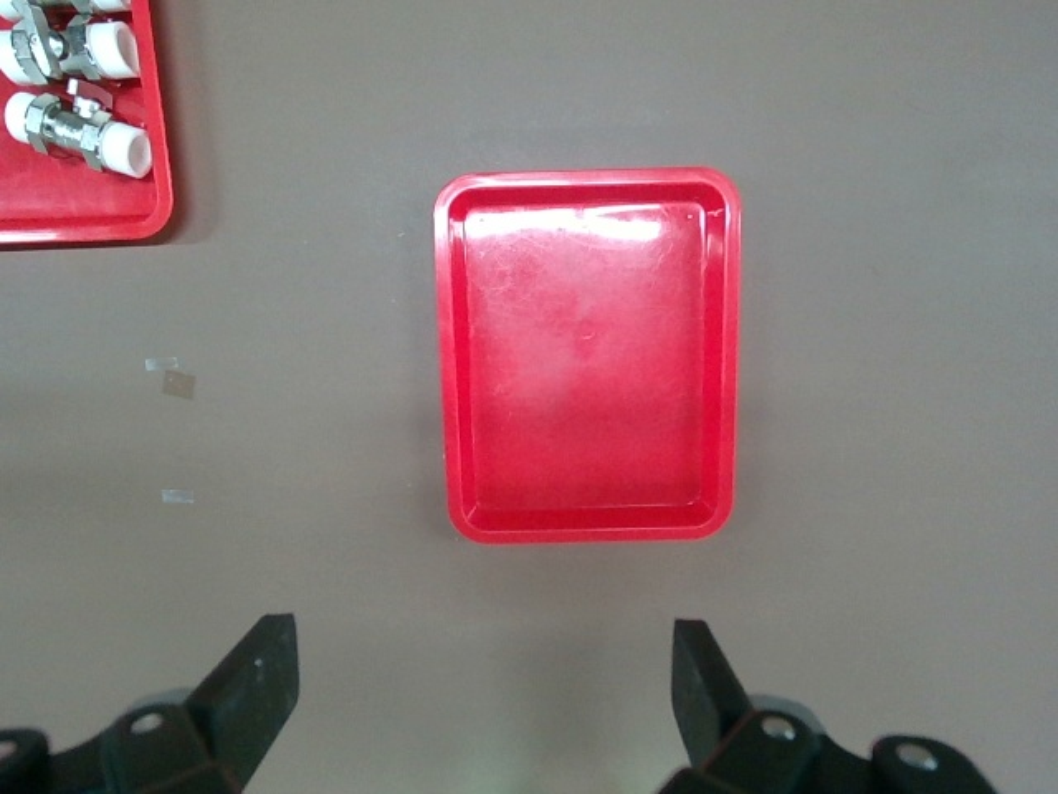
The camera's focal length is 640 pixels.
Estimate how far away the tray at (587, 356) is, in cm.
56.7
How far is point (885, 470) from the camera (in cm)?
61.0
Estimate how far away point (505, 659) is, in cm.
65.2
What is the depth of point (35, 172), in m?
0.57
